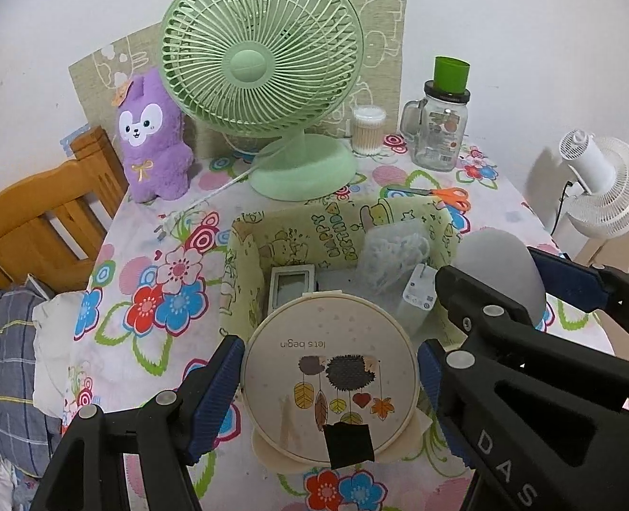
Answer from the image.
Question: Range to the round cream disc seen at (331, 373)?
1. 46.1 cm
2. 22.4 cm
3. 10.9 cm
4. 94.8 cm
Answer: 3

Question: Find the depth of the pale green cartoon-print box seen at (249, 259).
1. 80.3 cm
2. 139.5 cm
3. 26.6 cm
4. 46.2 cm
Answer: 3

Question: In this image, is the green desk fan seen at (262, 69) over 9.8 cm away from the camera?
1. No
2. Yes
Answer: 2

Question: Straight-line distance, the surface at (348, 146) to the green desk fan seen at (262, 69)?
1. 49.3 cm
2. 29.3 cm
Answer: 2

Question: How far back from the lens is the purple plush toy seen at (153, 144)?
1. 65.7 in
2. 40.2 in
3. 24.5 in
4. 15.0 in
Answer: 4

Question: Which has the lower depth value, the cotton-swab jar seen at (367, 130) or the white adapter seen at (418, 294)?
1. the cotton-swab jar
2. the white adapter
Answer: 2

